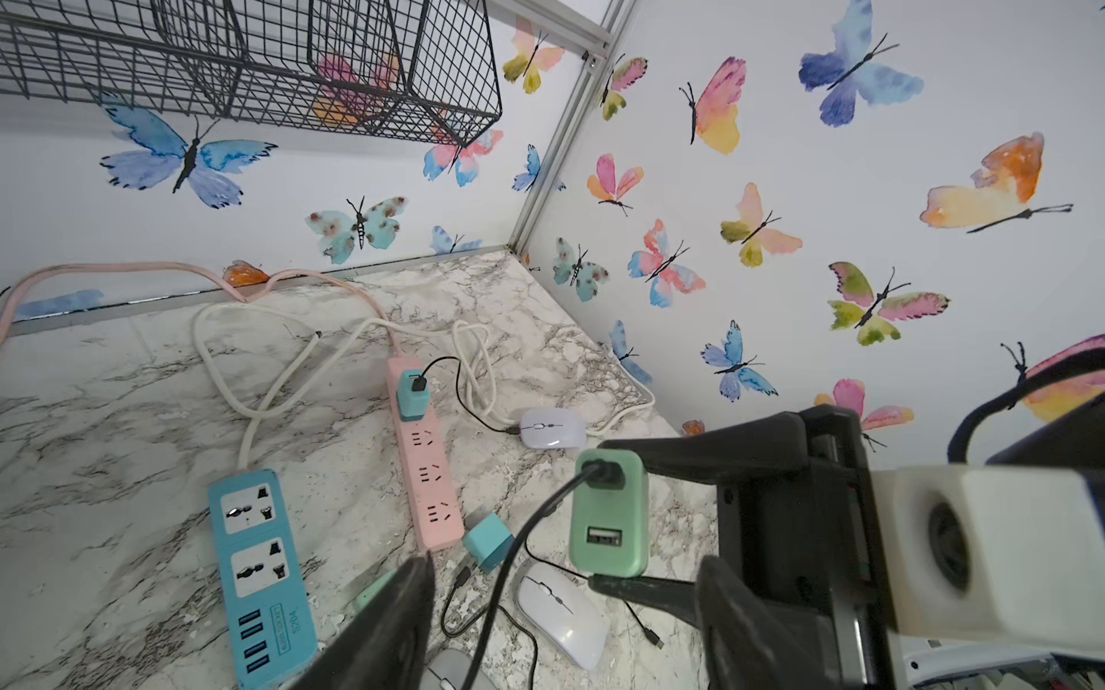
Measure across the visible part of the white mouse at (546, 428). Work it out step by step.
Physical size: about 10.4 cm
Edges: (519, 428), (586, 428)
Size in the image = 586 - 519 = 67 px
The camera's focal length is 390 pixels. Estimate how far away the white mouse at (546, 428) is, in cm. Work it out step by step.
Depth = focal length * physical size / size in the image = 390 * 10.4 / 67 = 60.5 cm
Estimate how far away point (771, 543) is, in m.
0.154
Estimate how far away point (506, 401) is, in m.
0.588
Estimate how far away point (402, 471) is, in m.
0.447
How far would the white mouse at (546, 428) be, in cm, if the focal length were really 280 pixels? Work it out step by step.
Depth = focal length * physical size / size in the image = 280 * 10.4 / 67 = 43.5 cm
